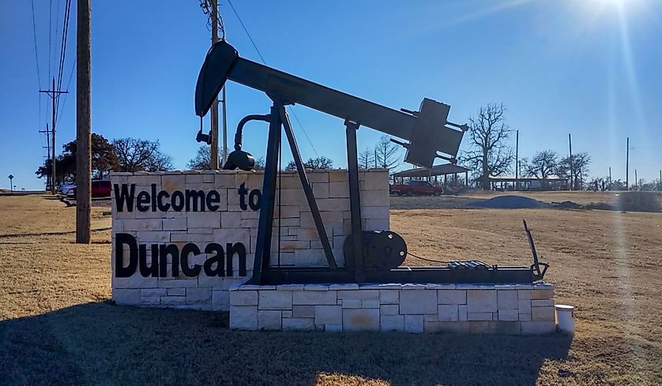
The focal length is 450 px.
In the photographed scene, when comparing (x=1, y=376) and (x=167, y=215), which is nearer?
(x=1, y=376)

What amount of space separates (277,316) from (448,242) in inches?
283

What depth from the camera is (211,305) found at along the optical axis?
5.24 meters

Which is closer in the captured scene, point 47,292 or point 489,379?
point 489,379

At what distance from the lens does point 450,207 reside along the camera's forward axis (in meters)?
24.9

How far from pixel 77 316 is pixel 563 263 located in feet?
26.5

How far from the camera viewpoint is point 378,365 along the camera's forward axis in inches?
138

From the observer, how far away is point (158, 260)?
5306mm

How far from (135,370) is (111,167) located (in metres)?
45.6

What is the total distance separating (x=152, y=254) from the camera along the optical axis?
5314 mm

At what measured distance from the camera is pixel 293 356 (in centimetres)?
365

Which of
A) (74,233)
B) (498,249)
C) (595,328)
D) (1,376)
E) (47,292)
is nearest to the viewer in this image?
(1,376)

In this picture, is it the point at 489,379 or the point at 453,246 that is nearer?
the point at 489,379

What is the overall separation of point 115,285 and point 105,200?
24.9m

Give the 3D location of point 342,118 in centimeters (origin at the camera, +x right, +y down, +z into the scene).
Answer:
(12, -78, 469)

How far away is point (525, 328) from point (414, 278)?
3.68 ft

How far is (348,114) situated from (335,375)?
2523mm

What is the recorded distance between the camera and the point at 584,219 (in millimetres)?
17974

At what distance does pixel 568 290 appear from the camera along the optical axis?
621 centimetres

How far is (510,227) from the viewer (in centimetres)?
1441

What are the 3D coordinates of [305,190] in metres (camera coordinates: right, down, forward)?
(-0.27, -0.03, 4.82)

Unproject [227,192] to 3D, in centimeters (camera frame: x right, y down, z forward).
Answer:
(-122, -1, 532)

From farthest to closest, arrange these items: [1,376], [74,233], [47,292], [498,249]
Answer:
[74,233], [498,249], [47,292], [1,376]
